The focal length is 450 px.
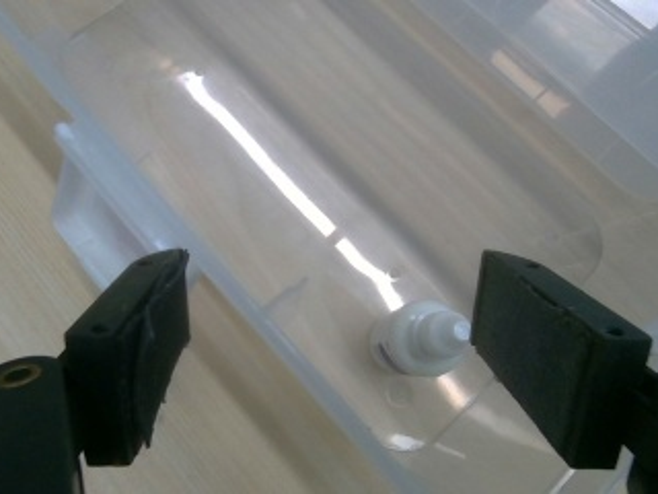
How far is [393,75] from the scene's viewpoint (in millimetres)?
273

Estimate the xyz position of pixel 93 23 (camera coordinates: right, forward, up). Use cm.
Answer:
(-14.4, 26.1, 13.7)

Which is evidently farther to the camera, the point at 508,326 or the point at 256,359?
the point at 256,359

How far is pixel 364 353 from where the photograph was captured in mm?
230

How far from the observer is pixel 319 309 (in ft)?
0.763

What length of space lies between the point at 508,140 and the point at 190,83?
190 millimetres

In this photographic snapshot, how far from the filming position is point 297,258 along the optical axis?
0.781 feet

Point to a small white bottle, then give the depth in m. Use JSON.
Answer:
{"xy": [418, 338], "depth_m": 0.178}

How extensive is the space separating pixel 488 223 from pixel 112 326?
226 mm

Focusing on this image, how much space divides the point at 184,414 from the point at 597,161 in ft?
0.881

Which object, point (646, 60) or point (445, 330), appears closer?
point (445, 330)

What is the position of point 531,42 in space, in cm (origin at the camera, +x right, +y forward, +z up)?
(12.6, 28.9, 12.8)

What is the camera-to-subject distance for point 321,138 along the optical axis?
257 mm

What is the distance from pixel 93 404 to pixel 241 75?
235 mm

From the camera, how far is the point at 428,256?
247 mm

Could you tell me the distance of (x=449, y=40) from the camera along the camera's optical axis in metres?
0.283

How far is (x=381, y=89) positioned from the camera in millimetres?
269

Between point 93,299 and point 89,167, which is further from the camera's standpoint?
point 93,299
